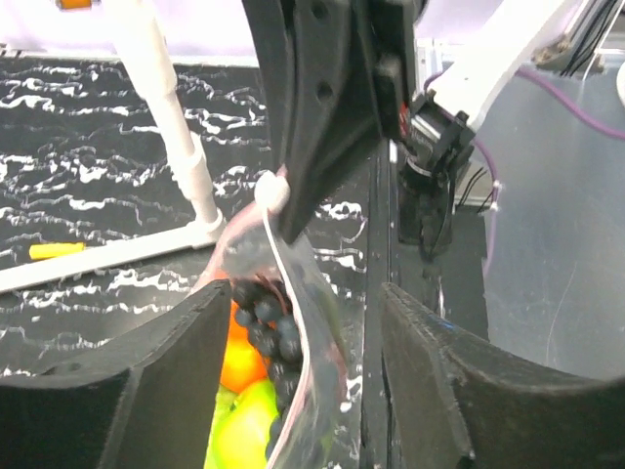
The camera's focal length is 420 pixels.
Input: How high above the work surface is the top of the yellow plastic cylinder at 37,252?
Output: 0.7 inches
